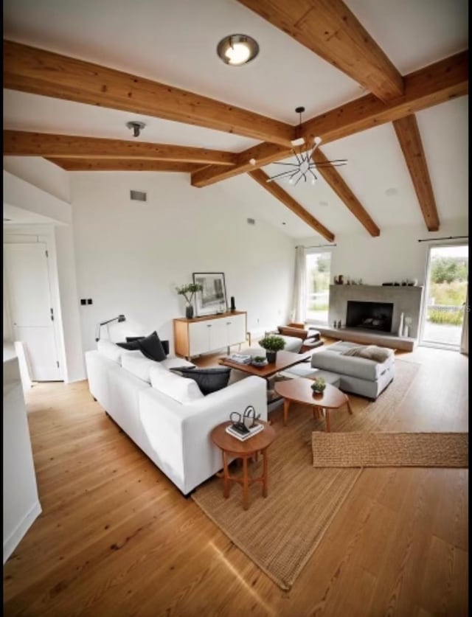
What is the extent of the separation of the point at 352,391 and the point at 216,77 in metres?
3.74

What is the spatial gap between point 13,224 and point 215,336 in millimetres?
3551

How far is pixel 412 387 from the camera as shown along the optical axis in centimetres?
412

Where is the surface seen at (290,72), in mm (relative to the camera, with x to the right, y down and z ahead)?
(452, -1968, 2412)

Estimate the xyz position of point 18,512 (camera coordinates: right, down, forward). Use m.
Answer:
(-1.44, 1.35, 1.92)

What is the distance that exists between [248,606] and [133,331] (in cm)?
402

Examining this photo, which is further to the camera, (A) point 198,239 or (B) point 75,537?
(A) point 198,239

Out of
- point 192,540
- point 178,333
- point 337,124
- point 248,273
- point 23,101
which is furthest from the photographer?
point 248,273

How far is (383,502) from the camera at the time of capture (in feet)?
7.12

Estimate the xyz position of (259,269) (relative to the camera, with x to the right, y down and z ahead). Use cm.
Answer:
(57, -96, 714)

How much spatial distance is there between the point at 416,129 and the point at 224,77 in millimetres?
2676

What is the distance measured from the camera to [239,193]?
20.2ft

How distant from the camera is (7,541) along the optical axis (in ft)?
5.87

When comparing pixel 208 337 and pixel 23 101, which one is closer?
pixel 23 101

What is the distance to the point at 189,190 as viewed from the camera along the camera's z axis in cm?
554

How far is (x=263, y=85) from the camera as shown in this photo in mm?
2559

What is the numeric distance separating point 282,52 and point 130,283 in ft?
12.4

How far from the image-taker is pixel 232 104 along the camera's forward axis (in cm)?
284

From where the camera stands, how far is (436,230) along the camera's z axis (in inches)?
229

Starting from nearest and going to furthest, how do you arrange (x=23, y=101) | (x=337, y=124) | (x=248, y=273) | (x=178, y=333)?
(x=23, y=101) → (x=337, y=124) → (x=178, y=333) → (x=248, y=273)

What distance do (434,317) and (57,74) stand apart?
7.06 m

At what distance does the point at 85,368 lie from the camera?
15.0 feet
